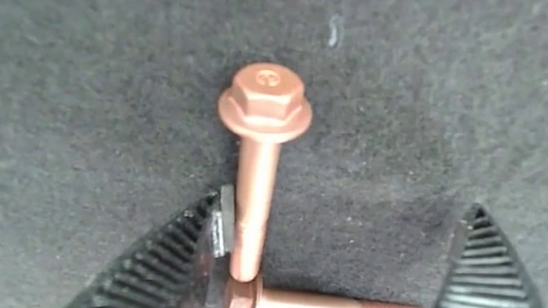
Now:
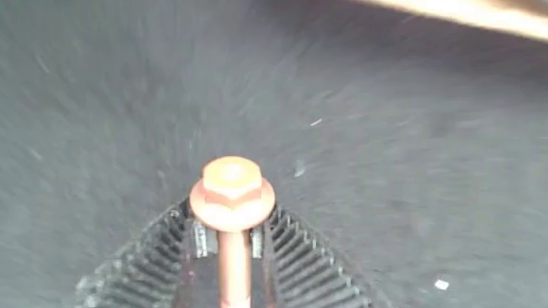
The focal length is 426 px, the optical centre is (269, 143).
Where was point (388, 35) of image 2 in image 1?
out of view
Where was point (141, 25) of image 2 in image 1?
out of view
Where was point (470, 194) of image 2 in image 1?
out of view
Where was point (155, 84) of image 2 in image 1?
out of view
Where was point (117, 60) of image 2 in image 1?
out of view
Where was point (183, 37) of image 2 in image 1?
out of view
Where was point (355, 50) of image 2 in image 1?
out of view
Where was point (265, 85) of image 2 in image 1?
out of view
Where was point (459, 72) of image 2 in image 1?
out of view
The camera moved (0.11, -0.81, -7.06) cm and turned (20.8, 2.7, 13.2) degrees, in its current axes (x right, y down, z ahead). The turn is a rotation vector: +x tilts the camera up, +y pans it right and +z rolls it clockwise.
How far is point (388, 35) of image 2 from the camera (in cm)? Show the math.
In image 1: out of view, so can't triangulate
Depth by eye ≈ 14.2 cm
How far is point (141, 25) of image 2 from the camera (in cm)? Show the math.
In image 1: out of view, so can't triangulate
Depth by eye ≈ 13.5 cm
